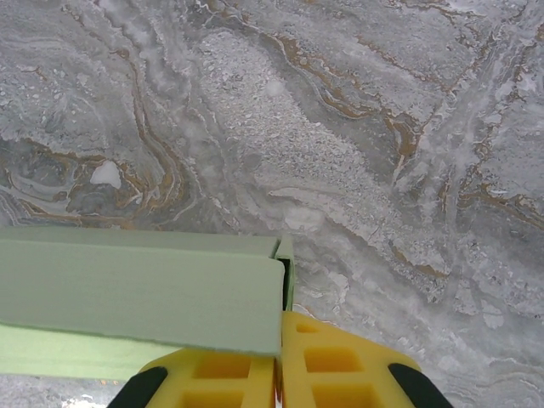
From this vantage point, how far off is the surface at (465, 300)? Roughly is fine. 197 mm
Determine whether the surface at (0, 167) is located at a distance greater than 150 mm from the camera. Yes
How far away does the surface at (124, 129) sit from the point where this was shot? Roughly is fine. 227 mm
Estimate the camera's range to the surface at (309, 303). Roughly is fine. 200 mm
